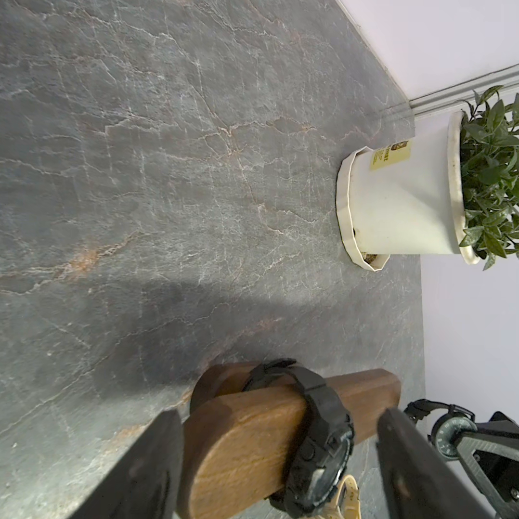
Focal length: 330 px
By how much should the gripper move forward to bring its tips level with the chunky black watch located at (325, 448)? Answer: Looks like 4.6cm.
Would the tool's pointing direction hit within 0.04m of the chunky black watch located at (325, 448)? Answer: no
